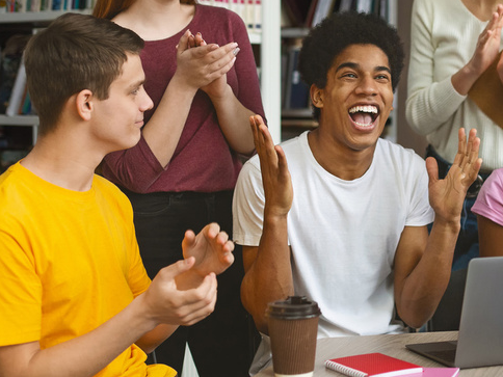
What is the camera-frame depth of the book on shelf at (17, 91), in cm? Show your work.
Edges: (23, 59), (7, 115)
True span across the view ≈ 22.9 cm
Apparent span = √((23 - 7)² + (115 - 59)²) = 58 px
Focal length ≈ 750 px
Distance = focal length · true span / apparent span = 750 · 22.9 / 58 = 296.1 cm
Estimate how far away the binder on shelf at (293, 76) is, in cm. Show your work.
Edges: (296, 46), (296, 111)
True span across the view ≈ 31.9 cm
Apparent span = 111 - 46 = 65 px
Distance = focal length · true span / apparent span = 750 · 31.9 / 65 = 368.1 cm
